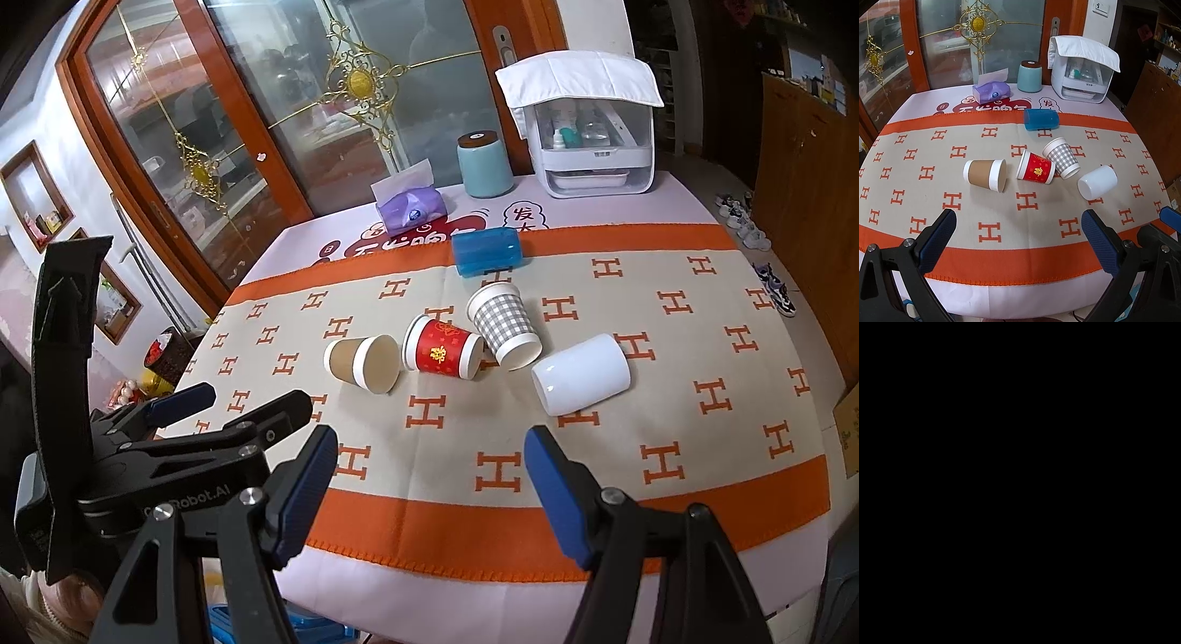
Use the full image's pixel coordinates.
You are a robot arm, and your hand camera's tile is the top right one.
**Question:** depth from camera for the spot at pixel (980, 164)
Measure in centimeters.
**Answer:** 31.4 cm

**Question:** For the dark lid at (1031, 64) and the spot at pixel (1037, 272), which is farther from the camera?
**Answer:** The dark lid at (1031, 64)

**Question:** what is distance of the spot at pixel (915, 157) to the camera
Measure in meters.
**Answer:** 0.385 m

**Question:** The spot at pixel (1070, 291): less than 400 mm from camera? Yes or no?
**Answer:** Yes

